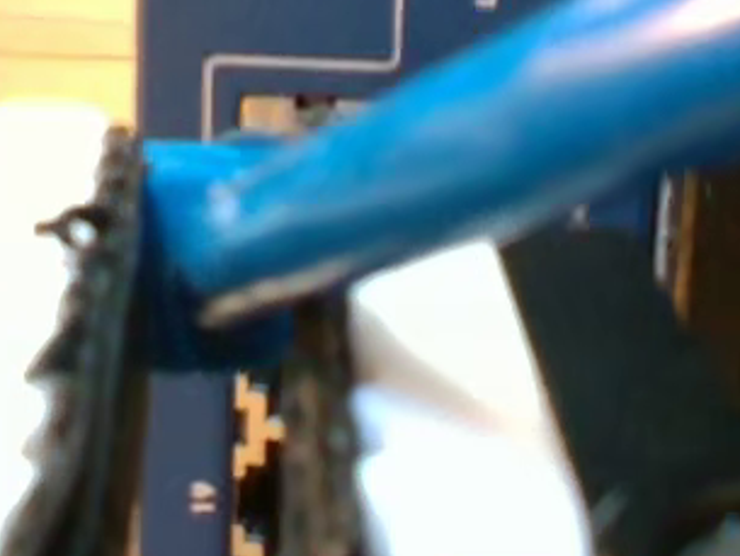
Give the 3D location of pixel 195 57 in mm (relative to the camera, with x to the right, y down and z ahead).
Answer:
(-14, -18, 121)

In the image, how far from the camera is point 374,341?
8.2 centimetres

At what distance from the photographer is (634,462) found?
73 millimetres

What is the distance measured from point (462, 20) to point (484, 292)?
0.122ft

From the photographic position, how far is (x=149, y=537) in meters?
0.14

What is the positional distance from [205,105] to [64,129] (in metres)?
0.02

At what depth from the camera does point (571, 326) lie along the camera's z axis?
0.09m

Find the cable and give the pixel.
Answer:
(629, 81)

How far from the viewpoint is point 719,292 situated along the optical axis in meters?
0.12

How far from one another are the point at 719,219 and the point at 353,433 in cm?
4.8

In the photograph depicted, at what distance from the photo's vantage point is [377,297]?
0.09 m

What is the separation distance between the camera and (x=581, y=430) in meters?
0.07

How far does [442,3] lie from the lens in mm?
118

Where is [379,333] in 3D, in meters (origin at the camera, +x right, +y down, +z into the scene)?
(0.001, 0.003, 0.083)
